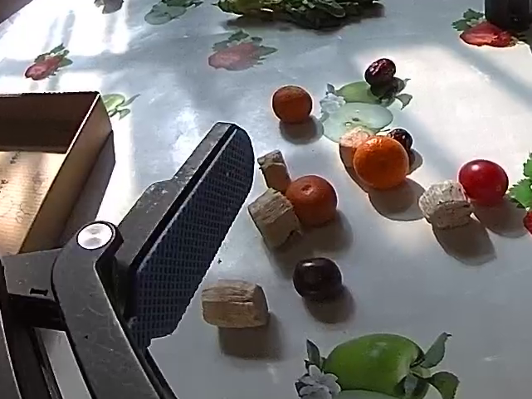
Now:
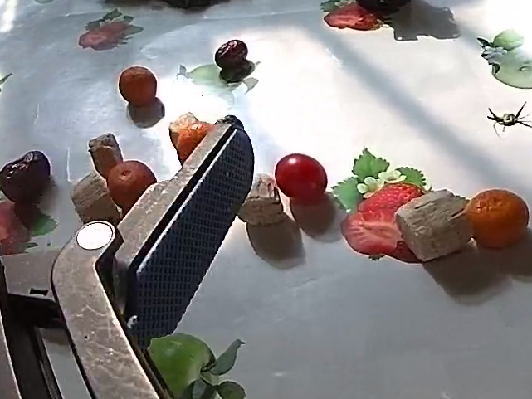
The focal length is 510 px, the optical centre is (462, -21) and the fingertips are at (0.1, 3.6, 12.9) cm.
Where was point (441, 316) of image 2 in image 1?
out of view
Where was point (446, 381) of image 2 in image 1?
out of view
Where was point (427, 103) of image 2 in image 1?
out of view
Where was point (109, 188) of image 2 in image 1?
[291, 204]
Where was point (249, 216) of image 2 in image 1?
[440, 219]
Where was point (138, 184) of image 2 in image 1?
[322, 198]
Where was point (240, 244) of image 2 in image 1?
[429, 245]
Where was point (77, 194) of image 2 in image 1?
[258, 211]
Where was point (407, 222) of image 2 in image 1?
out of view
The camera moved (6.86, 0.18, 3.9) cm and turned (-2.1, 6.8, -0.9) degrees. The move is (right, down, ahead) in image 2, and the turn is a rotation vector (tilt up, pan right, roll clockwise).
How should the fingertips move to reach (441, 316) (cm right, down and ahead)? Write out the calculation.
In image 1: out of view, so can't triangulate
Depth by eye ≈ 20.5 cm
Right of the camera ≈ -1.0 cm
Down from the camera ≈ 16.1 cm
Offset = (right, down, depth) - fingertips = (-1.0, 16.1, 20.5) - (0.1, 3.6, 12.9) = (-1.1, 12.5, 7.6) cm
Is that point where the fingertips would close? no
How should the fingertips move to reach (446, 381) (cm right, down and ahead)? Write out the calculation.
In image 1: out of view, so can't triangulate
Depth by eye ≈ 17.2 cm
Right of the camera ≈ -0.7 cm
Down from the camera ≈ 17.6 cm
Offset = (right, down, depth) - fingertips = (-0.7, 17.6, 17.2) - (0.1, 3.6, 12.9) = (-0.8, 14.0, 4.3) cm
Is that point where the fingertips would close? no
